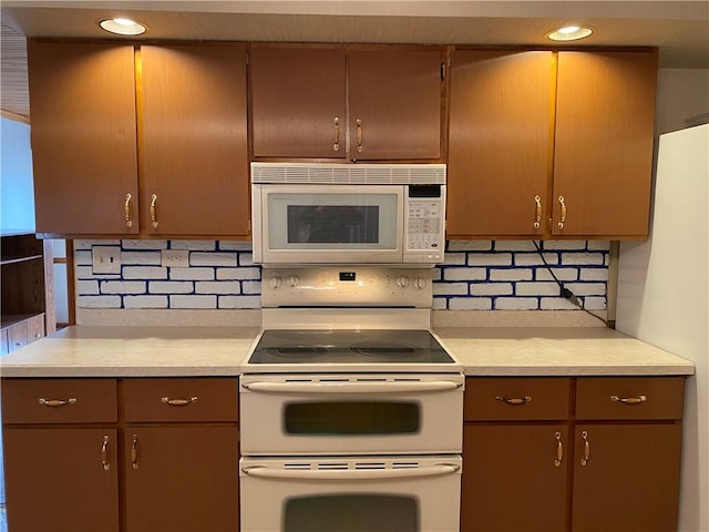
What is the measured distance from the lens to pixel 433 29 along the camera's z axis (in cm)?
185

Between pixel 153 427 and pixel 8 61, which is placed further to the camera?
pixel 8 61

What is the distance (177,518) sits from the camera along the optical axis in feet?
5.91

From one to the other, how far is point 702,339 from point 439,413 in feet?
3.16

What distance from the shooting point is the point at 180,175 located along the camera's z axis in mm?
2006

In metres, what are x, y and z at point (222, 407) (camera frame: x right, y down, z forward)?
(-0.46, 0.49, 1.78)

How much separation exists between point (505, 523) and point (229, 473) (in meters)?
1.01

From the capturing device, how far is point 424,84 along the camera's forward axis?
6.58 ft

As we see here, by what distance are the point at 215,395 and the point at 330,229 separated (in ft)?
2.49

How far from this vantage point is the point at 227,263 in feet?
7.69

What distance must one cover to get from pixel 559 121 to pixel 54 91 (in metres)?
1.98

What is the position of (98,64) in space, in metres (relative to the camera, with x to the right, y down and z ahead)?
(-0.98, -0.77, 1.95)

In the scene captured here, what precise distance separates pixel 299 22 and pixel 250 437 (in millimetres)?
1465

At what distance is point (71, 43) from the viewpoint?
6.38ft

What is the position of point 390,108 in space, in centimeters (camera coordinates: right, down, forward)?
(14, -62, 201)

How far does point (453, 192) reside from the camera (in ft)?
6.71

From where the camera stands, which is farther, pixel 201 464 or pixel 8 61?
pixel 8 61

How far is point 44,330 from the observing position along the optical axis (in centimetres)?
470

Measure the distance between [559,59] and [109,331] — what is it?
2194 mm

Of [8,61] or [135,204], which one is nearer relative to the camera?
[135,204]

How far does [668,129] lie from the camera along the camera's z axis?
2.29 meters
